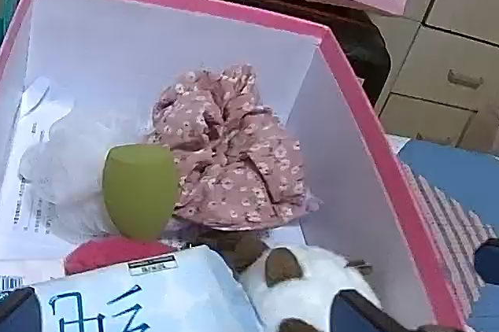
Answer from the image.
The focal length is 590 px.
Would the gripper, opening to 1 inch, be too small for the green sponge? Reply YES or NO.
YES.
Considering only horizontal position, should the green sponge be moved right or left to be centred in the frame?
Right.
